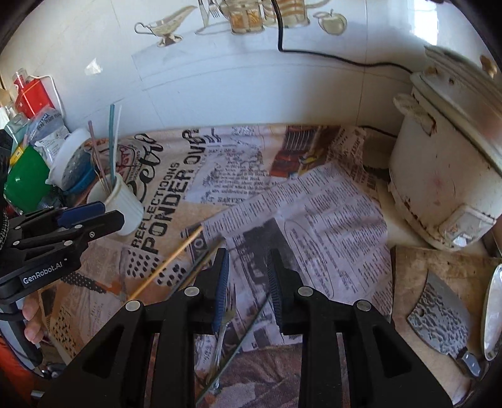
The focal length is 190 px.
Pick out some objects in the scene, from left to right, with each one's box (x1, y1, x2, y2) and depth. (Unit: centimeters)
white plastic cup: [87, 174, 144, 235], 28.4 cm
wooden chopstick: [128, 225, 203, 301], 29.6 cm
wooden chopstick: [178, 239, 225, 290], 25.8 cm
metal fork: [206, 284, 236, 389], 22.9 cm

